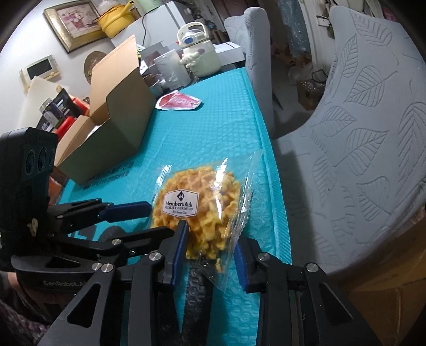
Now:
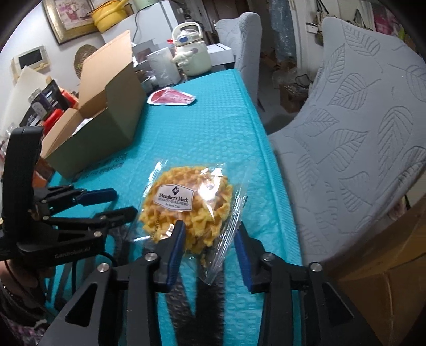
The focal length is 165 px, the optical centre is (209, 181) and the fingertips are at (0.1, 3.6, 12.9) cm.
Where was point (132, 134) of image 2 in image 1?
[139, 141]
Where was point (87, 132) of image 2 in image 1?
[96, 139]
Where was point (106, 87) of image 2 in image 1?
[108, 96]
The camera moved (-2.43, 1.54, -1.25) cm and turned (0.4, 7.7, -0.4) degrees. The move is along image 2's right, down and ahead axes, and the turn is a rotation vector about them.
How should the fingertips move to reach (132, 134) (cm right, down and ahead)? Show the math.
Same point in image 1: (139, 141)
Lens distortion: too large to triangulate
Depth ≈ 28.7 cm
Right of the camera ≈ -15.1 cm
Down from the camera ≈ -9.3 cm
Offset = (right, down, depth) - fingertips = (-15.1, -9.3, 28.7) - (0.1, 3.6, 12.9) = (-15.2, -12.9, 15.8) cm
Between the fingers? no
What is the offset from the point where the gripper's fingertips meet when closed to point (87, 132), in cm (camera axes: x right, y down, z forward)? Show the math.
Same point in image 1: (96, 139)
Lens distortion: too large to triangulate
Depth ≈ 22.3 cm
Right of the camera ≈ -21.6 cm
Down from the camera ≈ -8.8 cm
Offset = (right, down, depth) - fingertips = (-21.6, -8.8, 22.3) - (0.1, 3.6, 12.9) = (-21.7, -12.4, 9.4) cm
Between the fingers? no
